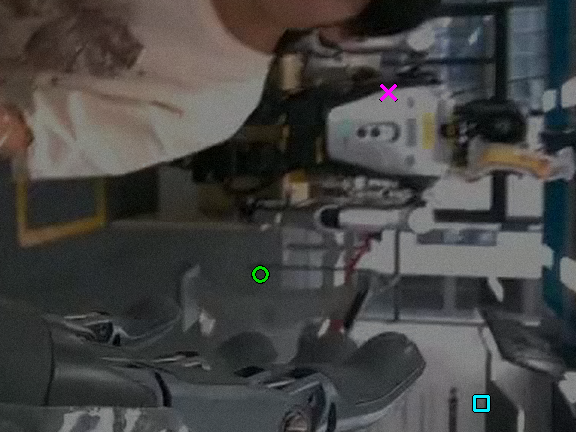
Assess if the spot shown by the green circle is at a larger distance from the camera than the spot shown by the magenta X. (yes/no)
Yes.
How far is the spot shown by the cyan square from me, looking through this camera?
22 feet.
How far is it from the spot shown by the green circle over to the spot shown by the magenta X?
12 feet.
